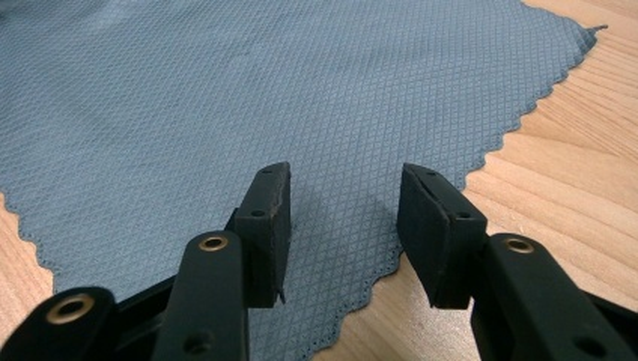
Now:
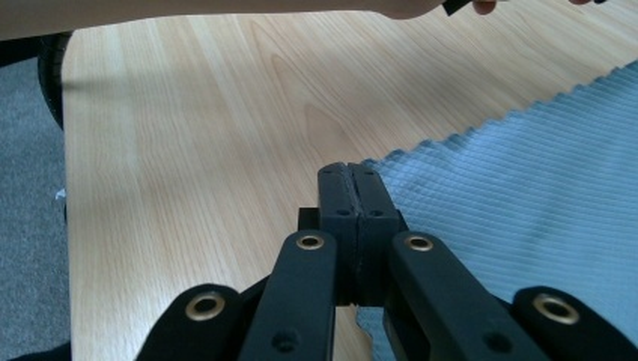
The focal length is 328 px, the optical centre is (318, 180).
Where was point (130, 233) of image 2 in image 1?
out of view
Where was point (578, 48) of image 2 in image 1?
out of view
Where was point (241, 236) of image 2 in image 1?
out of view
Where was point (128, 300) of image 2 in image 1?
out of view
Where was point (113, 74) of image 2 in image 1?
out of view
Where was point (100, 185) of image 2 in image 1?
out of view
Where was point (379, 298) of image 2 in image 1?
on the gripper
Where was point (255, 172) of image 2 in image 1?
out of view
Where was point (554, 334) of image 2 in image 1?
on the gripper
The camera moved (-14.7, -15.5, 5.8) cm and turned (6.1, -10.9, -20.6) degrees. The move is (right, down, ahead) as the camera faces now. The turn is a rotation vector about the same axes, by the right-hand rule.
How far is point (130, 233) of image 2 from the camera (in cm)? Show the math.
Match in image 1: out of view, so can't triangulate
Depth ≈ 15.1 cm
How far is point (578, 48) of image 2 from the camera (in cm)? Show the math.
Match in image 1: out of view, so can't triangulate
Depth ≈ 26.1 cm
